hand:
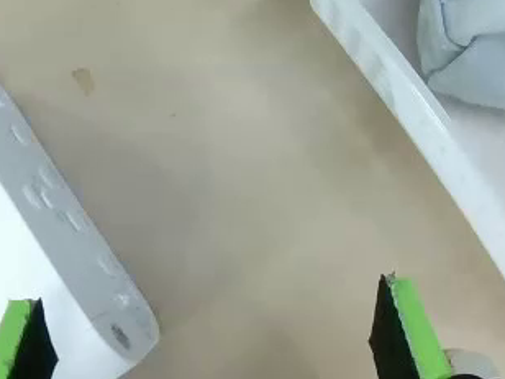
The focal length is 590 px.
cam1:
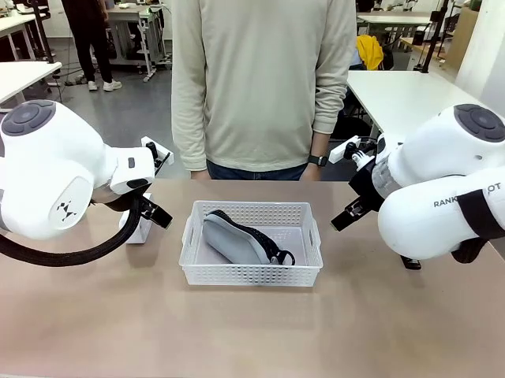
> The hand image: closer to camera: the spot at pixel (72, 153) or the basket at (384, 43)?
The nearer one is the basket at (384, 43).
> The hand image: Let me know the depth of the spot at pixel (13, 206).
Estimated at 0.178 m.
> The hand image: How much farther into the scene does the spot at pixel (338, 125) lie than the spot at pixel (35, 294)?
0.067 m farther.
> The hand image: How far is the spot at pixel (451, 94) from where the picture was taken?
0.232 m.
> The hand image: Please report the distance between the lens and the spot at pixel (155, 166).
Depth: 0.246 m.
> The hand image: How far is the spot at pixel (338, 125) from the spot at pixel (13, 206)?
That's roughly 0.133 m.
